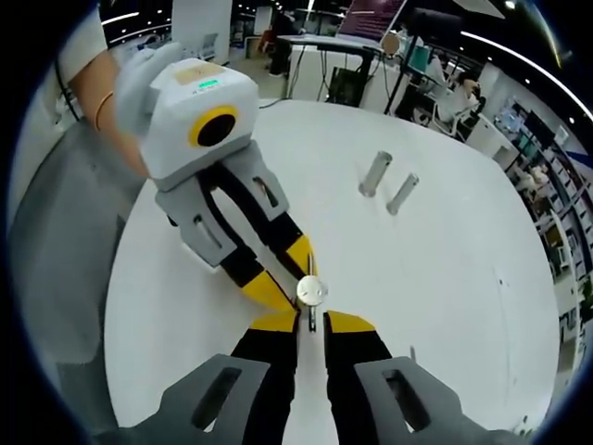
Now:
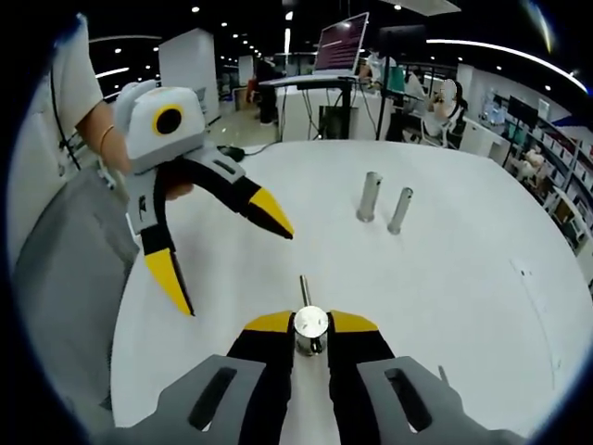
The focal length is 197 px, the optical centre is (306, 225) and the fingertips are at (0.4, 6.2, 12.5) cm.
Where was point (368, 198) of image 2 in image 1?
[373, 175]
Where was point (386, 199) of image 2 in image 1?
[390, 179]
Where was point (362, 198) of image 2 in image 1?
[368, 174]
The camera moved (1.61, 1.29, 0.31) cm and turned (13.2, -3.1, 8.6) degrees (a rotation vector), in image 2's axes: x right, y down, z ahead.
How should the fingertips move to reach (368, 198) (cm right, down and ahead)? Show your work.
In image 1: (373, 175)
Lens distortion: too large to triangulate
Depth by eye: about 22.9 cm
Right of the camera: about 7.4 cm
Down from the camera: about -3.3 cm
From the fingertips = (right, down, depth) - fingertips = (7.4, -3.3, 22.9) - (0.4, 6.2, 12.5) = (7.0, -9.5, 10.4) cm
Would the fingertips close on that exact spot? no
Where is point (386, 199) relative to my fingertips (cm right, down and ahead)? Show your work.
In image 1: (390, 179)
Lens distortion: too large to triangulate
Depth by eye: about 28.8 cm
Right of the camera: about 12.5 cm
Down from the camera: about -4.1 cm
From the fingertips = (right, down, depth) - fingertips = (12.5, -4.1, 28.8) - (0.4, 6.2, 12.5) = (12.1, -10.3, 16.3) cm
Would the fingertips close on that exact spot? no
